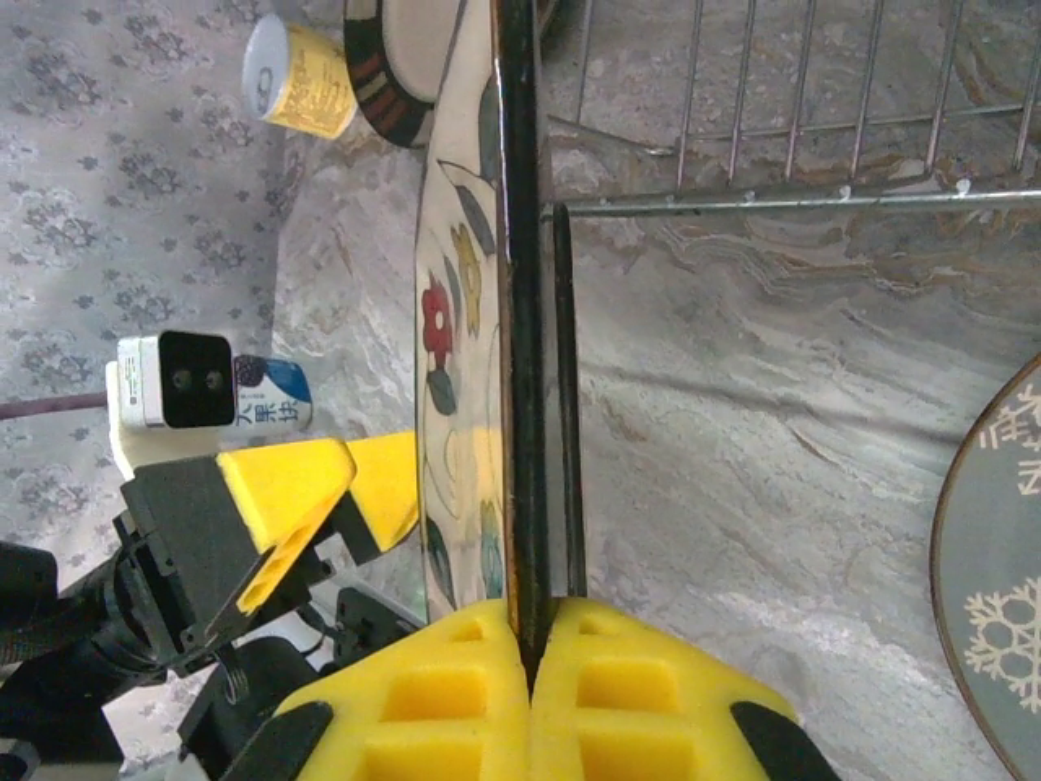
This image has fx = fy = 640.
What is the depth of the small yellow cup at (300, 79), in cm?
46.4
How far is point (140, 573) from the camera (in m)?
0.212
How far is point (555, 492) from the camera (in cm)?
9.2
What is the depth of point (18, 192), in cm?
49.8
